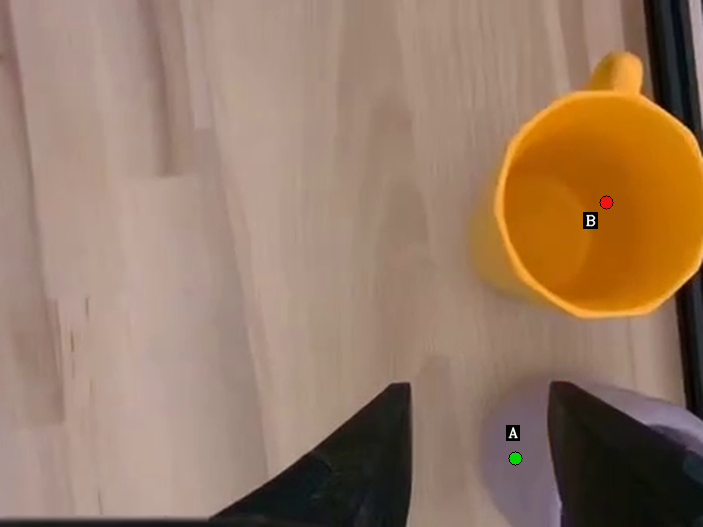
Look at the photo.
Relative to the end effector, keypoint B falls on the right.
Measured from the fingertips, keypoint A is 6.1 inches away.
